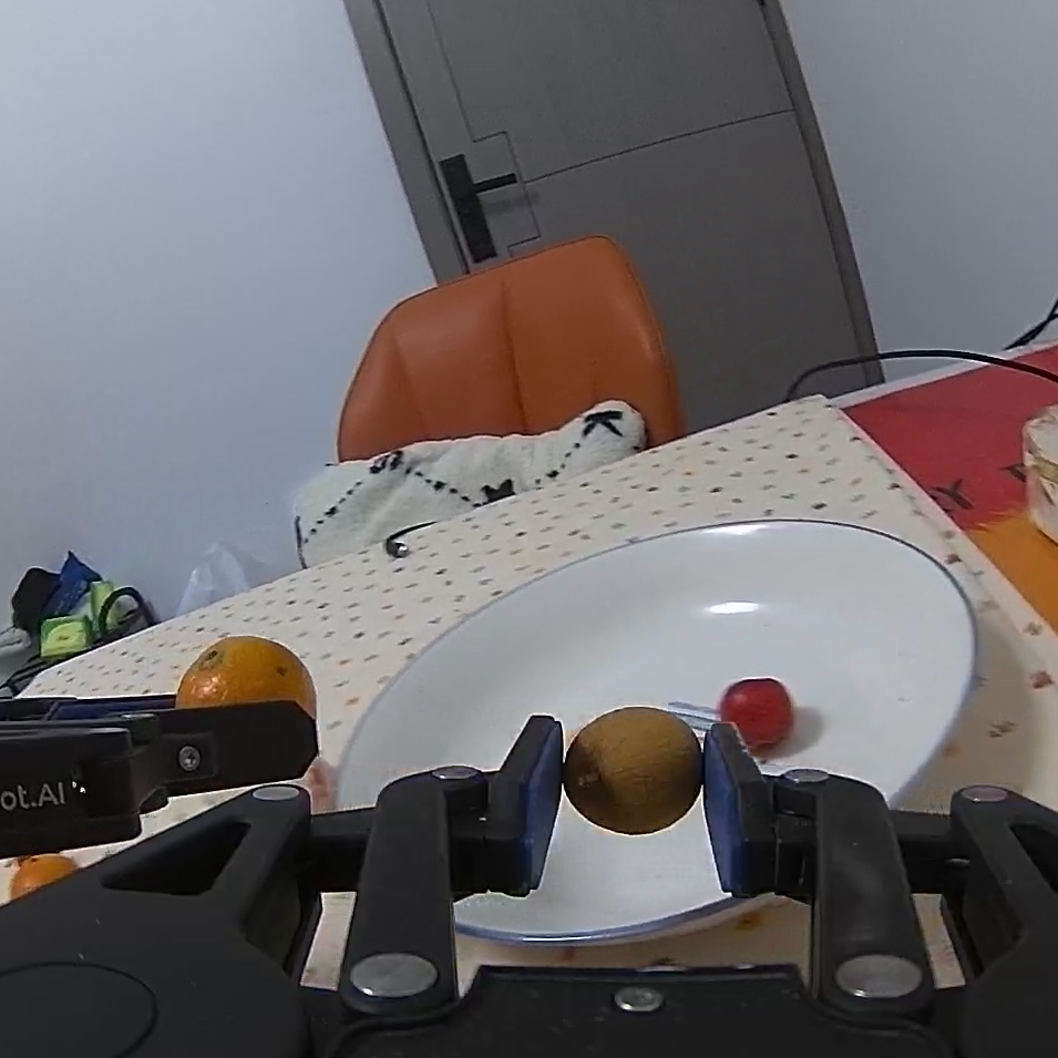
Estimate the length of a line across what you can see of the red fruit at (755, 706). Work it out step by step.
Physical size ≈ 2.4 cm
Edges: (734, 683), (785, 738)
Apparent size = sqrt((785 - 734)^2 + (738 - 683)^2) = 75 px
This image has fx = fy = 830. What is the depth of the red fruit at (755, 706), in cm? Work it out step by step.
Depth = focal length * physical size / apparent size = 830 * 2.4 / 75 = 26.6 cm
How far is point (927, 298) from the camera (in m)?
1.45
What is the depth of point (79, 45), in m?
1.36
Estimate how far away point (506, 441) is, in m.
0.97
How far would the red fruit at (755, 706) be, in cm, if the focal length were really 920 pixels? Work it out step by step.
Depth = focal length * physical size / apparent size = 920 * 2.4 / 75 = 29.4 cm
